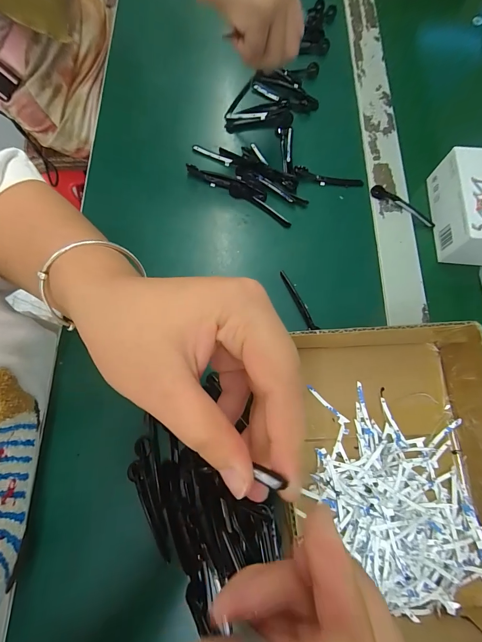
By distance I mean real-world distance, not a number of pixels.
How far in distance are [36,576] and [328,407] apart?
0.851ft

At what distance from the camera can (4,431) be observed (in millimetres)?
193

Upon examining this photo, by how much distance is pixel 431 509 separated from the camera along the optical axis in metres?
0.230

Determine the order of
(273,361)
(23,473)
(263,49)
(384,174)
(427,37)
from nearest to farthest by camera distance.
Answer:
(273,361)
(23,473)
(263,49)
(384,174)
(427,37)

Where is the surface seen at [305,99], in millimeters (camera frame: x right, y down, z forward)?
(73, -252, 345)

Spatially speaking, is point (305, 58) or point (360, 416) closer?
point (360, 416)

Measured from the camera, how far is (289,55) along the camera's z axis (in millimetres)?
268

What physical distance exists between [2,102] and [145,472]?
2.383 feet

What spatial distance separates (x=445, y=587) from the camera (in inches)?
8.42

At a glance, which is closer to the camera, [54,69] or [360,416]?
[360,416]

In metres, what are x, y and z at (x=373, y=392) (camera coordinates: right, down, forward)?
(0.113, 0.061, 0.259)

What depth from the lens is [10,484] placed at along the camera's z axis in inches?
8.10

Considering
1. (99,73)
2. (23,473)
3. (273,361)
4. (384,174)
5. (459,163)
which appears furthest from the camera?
(99,73)

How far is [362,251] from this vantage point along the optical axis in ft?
1.058

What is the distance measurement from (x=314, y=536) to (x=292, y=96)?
410 mm

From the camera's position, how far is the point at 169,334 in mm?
124

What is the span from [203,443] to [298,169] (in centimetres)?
29.3

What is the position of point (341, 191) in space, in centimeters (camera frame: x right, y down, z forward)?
(10.6, -13.7, 32.0)

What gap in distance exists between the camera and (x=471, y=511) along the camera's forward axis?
230mm

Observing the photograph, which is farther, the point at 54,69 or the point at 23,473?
the point at 54,69

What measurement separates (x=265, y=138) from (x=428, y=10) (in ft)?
1.299

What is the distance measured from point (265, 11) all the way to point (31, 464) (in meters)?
0.377

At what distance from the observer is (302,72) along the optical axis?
362mm
